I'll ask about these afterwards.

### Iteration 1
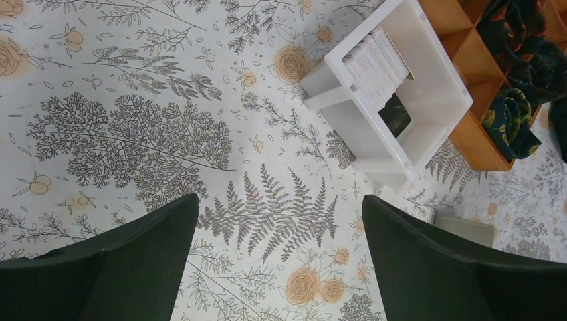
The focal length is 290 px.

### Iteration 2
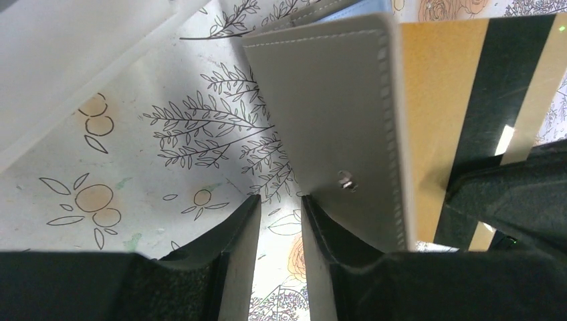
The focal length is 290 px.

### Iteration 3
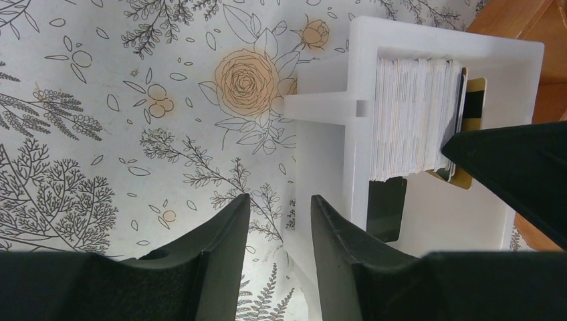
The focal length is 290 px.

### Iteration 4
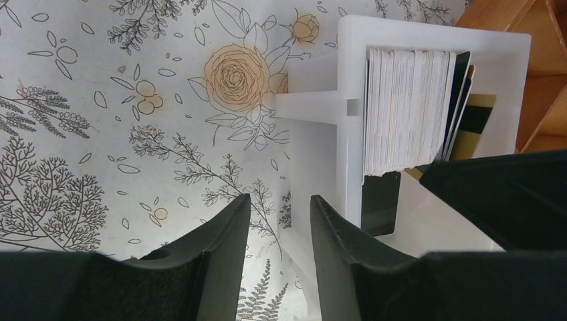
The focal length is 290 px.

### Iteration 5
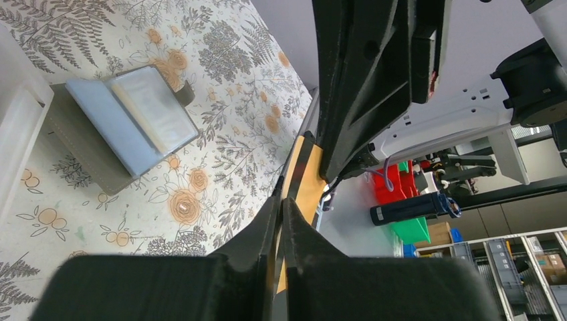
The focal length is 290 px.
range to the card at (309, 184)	6.7 inches
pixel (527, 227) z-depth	162.4 inches
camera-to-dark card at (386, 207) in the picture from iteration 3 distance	9.0 inches
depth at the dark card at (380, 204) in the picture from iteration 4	9.1 inches
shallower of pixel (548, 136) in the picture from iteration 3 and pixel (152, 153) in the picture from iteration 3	pixel (548, 136) in the picture from iteration 3
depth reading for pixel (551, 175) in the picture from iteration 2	3.1 inches
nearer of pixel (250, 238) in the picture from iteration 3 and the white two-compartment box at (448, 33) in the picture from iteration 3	the white two-compartment box at (448, 33) in the picture from iteration 3
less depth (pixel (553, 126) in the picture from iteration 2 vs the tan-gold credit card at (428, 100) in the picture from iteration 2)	the tan-gold credit card at (428, 100) in the picture from iteration 2
